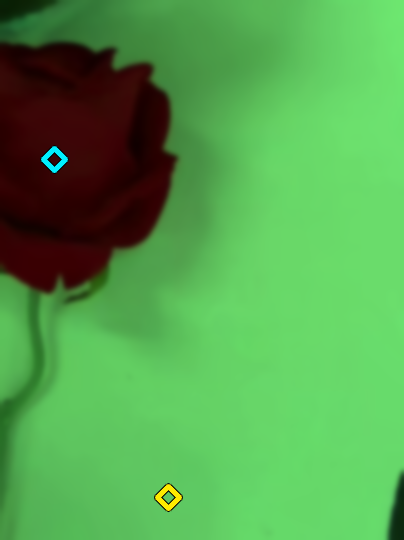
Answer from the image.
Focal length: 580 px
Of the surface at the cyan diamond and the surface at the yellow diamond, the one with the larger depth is the surface at the yellow diamond.
